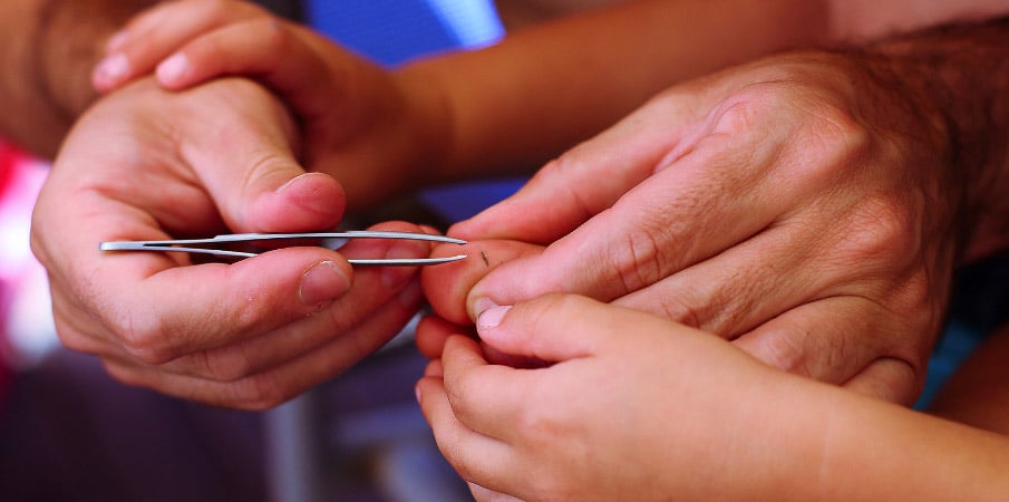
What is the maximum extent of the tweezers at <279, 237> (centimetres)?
9.3cm
